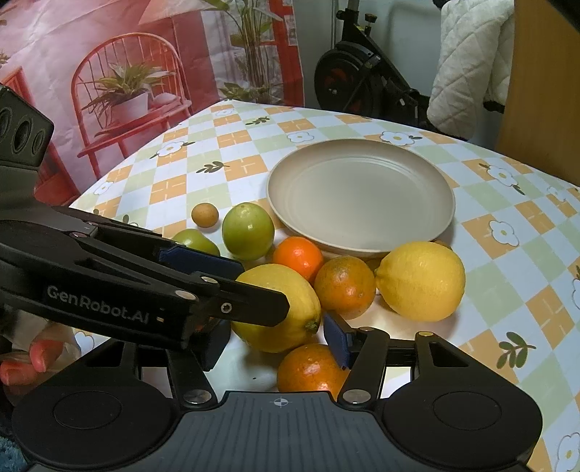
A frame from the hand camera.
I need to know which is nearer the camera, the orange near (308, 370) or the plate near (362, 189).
the orange
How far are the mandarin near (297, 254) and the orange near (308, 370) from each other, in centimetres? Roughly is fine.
~9 centimetres
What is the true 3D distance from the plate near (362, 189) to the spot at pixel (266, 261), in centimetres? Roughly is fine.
~14 centimetres
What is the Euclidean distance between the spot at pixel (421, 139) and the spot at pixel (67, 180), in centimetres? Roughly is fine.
~109 centimetres
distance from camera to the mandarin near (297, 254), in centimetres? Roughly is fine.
~20 centimetres
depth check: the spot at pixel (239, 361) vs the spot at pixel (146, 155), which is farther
the spot at pixel (146, 155)
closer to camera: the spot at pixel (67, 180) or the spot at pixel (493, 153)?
the spot at pixel (493, 153)
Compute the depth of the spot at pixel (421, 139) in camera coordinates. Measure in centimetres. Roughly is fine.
~37 centimetres
